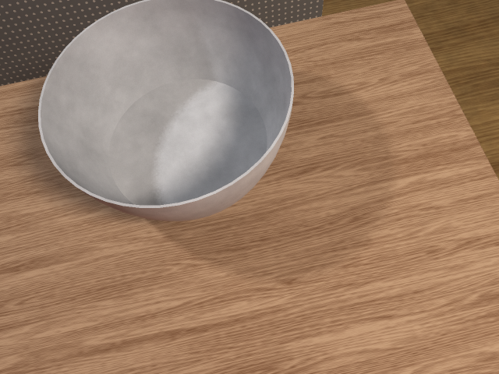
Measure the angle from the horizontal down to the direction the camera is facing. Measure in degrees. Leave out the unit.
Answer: 66
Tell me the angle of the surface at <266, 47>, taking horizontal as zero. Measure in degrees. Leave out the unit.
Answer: 82
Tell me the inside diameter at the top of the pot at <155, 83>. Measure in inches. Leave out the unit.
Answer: 10.0
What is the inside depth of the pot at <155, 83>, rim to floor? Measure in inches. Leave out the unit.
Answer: 4.4
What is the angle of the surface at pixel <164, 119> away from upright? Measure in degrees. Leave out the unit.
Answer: 90
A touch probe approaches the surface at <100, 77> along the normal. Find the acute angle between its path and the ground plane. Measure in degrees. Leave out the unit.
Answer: 14
